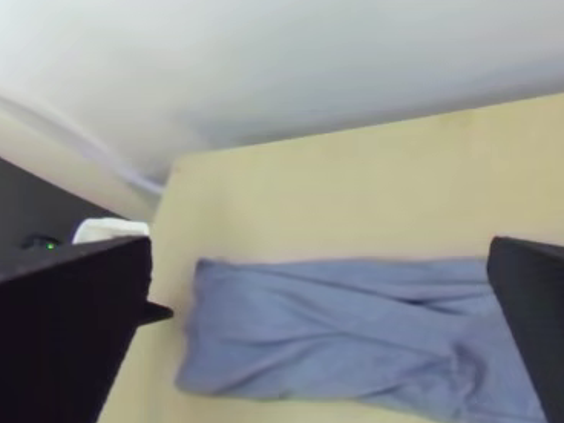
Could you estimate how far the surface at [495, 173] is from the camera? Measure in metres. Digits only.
0.470
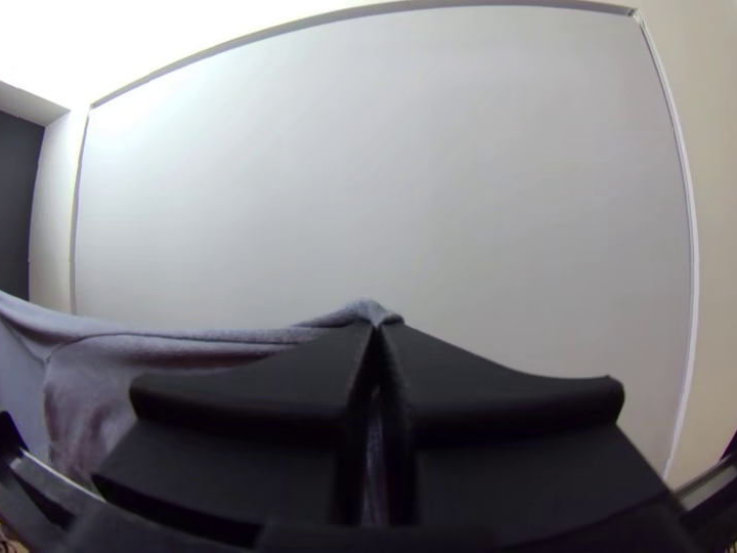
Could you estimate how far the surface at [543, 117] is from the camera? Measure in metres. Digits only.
0.619
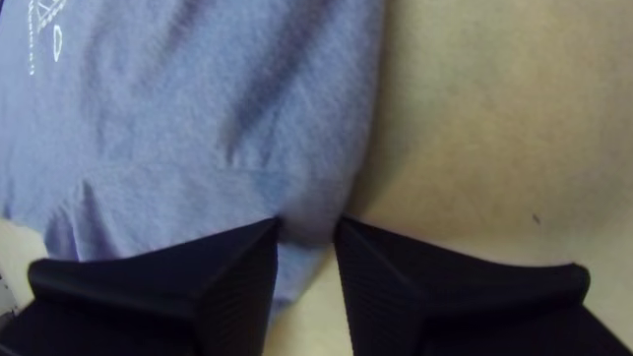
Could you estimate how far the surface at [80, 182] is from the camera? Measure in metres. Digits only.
0.154
